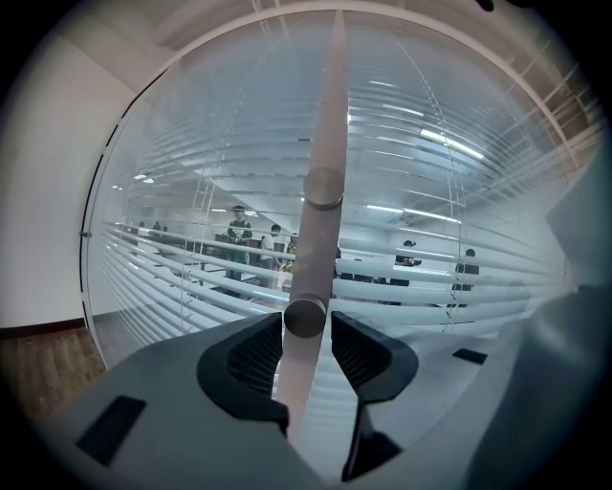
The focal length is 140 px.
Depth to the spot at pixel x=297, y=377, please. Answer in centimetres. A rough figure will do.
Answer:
Close to 12 cm.
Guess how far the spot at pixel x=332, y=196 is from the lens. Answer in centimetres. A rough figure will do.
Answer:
The camera is 11 cm from the spot at pixel x=332, y=196.
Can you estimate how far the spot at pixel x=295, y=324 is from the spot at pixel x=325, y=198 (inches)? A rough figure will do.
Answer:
Around 4 in.
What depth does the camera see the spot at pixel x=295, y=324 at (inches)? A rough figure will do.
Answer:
The camera is 4 in from the spot at pixel x=295, y=324.
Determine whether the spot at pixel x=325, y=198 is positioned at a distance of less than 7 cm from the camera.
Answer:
no
